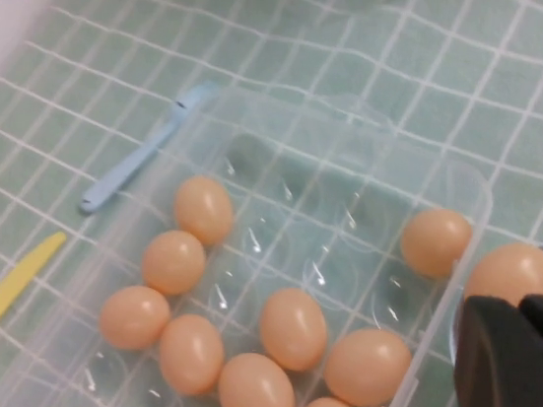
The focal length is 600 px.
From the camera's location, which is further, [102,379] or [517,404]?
[102,379]

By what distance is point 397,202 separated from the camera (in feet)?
1.416

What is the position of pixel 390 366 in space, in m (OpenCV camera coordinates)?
(0.068, 0.093, 0.341)

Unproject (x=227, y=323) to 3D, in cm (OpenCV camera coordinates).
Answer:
(-3.1, 8.5, 42.4)

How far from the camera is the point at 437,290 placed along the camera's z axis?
15.20 inches

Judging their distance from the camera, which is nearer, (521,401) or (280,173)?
(521,401)

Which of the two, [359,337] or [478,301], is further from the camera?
[359,337]

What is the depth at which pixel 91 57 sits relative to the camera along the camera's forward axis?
0.637 meters

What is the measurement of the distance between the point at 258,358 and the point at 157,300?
0.087m

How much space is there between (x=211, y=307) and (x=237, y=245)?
5.2 centimetres

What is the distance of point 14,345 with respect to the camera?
483mm

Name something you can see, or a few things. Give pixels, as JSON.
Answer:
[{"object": "yellow knife", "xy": [8, 288]}]

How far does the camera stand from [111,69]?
0.614 m

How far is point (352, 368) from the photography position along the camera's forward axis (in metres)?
0.346

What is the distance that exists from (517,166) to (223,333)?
23.5 cm

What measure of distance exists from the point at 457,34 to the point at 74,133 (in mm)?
359

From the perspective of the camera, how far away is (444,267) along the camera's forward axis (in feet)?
1.224

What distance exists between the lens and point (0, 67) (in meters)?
0.632
